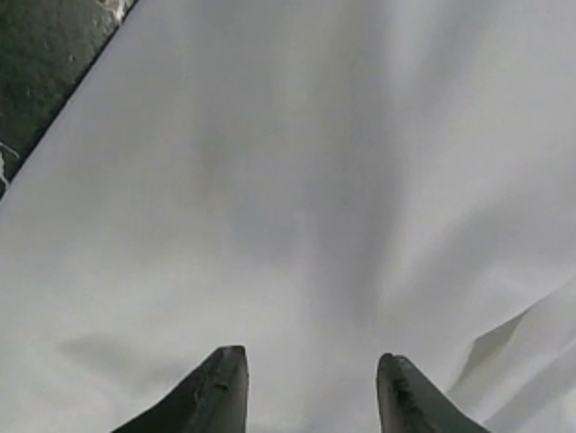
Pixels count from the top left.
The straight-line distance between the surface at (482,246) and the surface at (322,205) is 3.6 centimetres.
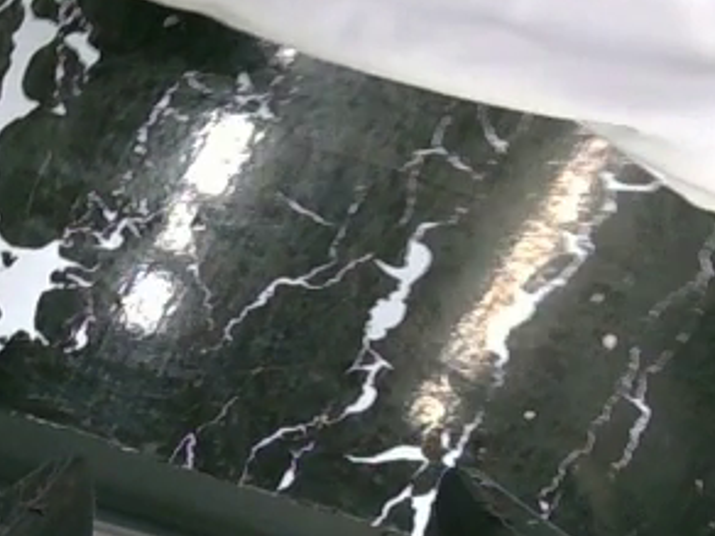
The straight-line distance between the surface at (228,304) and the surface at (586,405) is 10.9 centimetres.
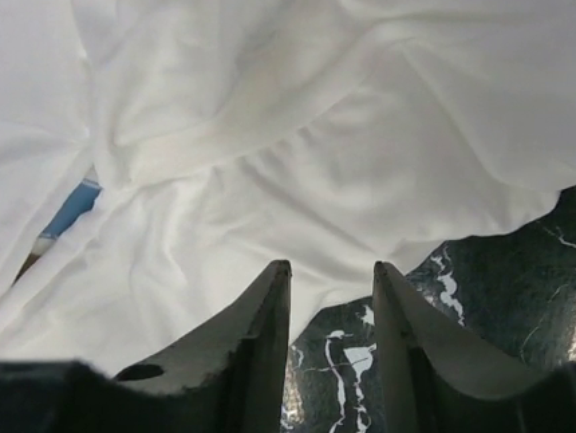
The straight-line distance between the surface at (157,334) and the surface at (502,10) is 20.2 centimetres.
